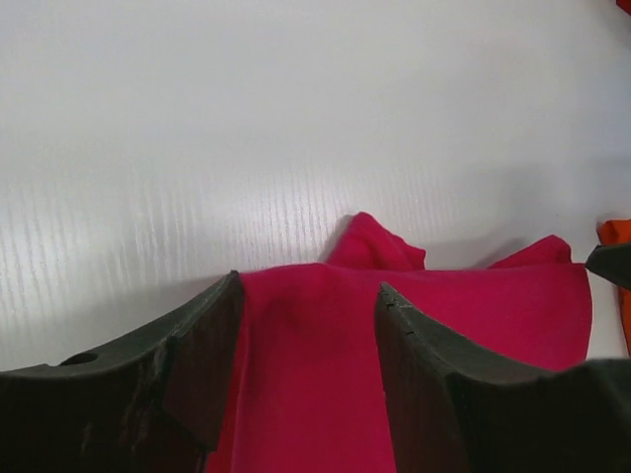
Calculate the distance from the spot at pixel 368,275 to the spot at pixel 475,332. (Unit: cm) 7.7 cm
Calculate the distance from the spot at pixel 402,168 to the spot at pixel 469,357. (Unit: cm) 19.8 cm
Calculate the distance from the spot at pixel 283,325 to the spot at pixel 178,227. (Unit: cm) 7.2 cm
How far off is the spot at pixel 178,227 from whoever took this picture (cm)? 19.8 cm
Camera-to-spot at pixel 402,168 range (cm)? 26.1 cm
Distance of the spot at pixel 469,357 from the lens (cm)? 7.7 cm
Need depth of the spot at pixel 475,332 from the camera. (Unit: cm) 22.6 cm
At what distance from the camera does the spot at pixel 153,171 appear (cm)? 19.4 cm
